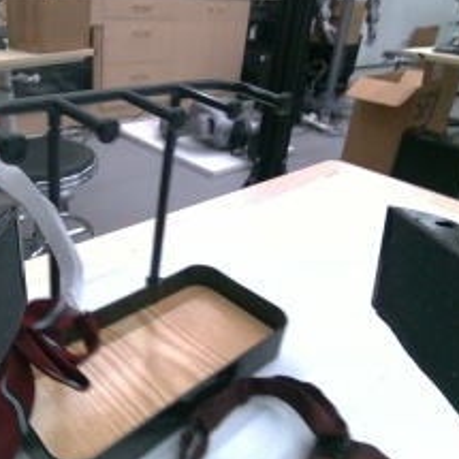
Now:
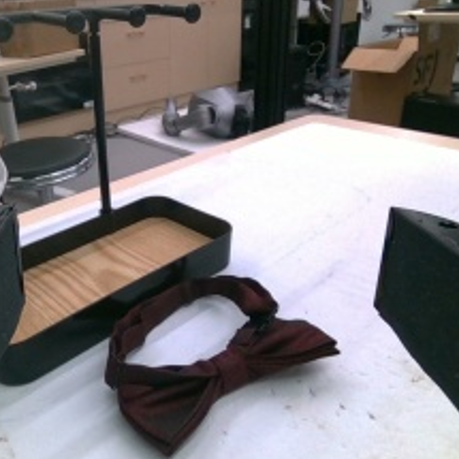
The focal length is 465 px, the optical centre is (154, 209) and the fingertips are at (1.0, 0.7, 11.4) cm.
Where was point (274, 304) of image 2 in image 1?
[343, 423]
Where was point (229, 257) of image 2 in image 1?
[281, 347]
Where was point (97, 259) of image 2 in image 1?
[144, 336]
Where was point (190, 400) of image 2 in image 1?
out of view
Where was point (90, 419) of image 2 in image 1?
out of view
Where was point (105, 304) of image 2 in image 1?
[171, 411]
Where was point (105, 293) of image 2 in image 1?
[166, 392]
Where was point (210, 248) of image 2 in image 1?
[268, 343]
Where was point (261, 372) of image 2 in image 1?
out of view
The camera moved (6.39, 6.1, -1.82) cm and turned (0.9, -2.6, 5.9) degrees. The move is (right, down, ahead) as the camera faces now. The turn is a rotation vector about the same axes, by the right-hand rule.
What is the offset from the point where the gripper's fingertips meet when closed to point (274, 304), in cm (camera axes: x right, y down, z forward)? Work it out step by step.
In image 1: (343, 423)
Lens distortion: small
Without the rotation = (343, 423) rotated by (-0.9, 2.6, -5.9) degrees = (392, 414)
Shift in x = 392 - 274 = 118 px
Pixels from centre = 392 - 154 = 238 px
Depth = (focal length · move right - pixels from centre · move ahead) / shift = (465 · 6.39 - 238 · (-1.82)) / 118 = (2971.35 - (-433.16)) / 118 = 3404.51 / 118 = 28.9 cm
Right of the camera = (x - centre x) · depth / focal length = (274 - 154) · 28.9 / 465 = 7.5 cm
Down from the camera = (y - centre y) · depth / focal length = (304 - 209) · 28.9 / 465 = 5.9 cm
From the fingertips = (right, down, depth) - fingertips = (7.5, 5.9, 28.9) - (1.0, 0.7, 11.4) = (6.5, 5.2, 17.5) cm
Between the fingers? no
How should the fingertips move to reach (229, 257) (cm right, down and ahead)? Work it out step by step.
In image 1: (281, 347)
Lens distortion: small
Without the rotation = (281, 347) rotated by (-0.9, 2.6, -5.9) degrees = (319, 342)
Shift in x = 319 - 229 = 90 px
Pixels from centre = 319 - 154 = 165 px
Depth = (focal length · move right - pixels from centre · move ahead) / shift = (465 · 6.39 - 165 · (-1.82)) / 90 = (2971.35 - (-300.3)) / 90 = 3271.65 / 90 = 36.4 cm
Right of the camera = (x - centre x) · depth / focal length = (229 - 154) · 36.4 / 465 = 5.9 cm
Down from the camera = (y - centre y) · depth / focal length = (257 - 209) · 36.4 / 465 = 3.8 cm
From the fingertips = (right, down, depth) - fingertips = (5.9, 3.8, 36.4) - (1.0, 0.7, 11.4) = (4.9, 3.1, 25.0) cm
Between the fingers? no
